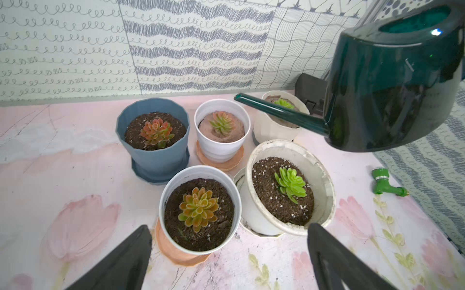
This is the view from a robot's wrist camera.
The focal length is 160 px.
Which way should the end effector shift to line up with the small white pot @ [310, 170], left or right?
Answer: right
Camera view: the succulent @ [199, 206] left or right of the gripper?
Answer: left
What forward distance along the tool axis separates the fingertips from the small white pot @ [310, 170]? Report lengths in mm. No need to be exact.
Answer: 212
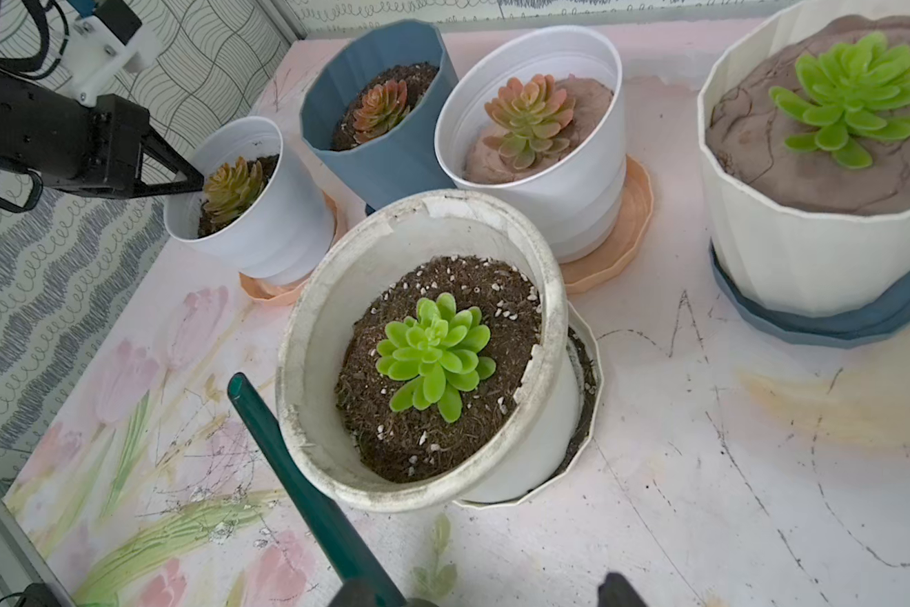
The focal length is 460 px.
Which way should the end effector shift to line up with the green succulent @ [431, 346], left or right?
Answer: left
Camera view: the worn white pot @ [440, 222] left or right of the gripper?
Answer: left
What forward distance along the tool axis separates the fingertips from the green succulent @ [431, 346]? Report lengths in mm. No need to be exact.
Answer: 158
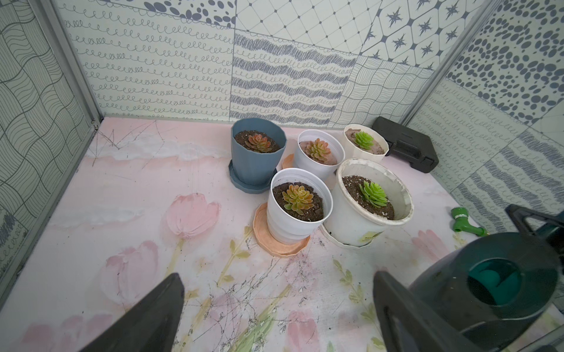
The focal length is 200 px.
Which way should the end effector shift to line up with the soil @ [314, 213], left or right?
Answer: right
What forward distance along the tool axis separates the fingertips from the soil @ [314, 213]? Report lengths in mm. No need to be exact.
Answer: 259
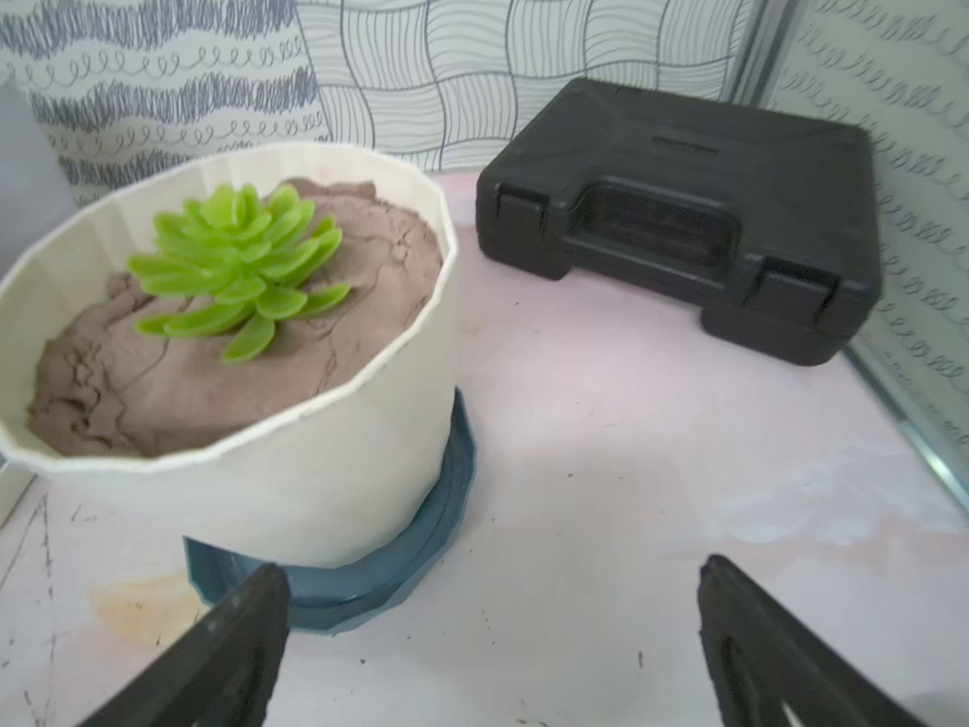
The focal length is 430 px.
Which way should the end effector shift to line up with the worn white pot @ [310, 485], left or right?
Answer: left
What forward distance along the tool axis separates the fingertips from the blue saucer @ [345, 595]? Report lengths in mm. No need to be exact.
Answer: 55
